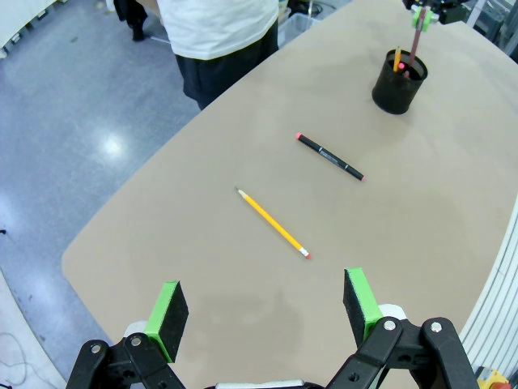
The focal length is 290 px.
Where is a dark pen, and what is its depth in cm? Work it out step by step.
Location: (304, 139)
Edges: (296, 134), (364, 179)
Size in pixels = √((364 - 296)² + (179 - 134)²) = 82 px
True size ≈ 13.8 cm
Distance from the camera = focal length × true size / size in pixels = 290 × 13.8 / 82 = 48.8 cm
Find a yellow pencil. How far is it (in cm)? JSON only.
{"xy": [245, 196], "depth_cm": 46.1}
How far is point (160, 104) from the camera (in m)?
1.71
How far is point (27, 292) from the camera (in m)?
1.32
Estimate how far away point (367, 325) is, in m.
0.10
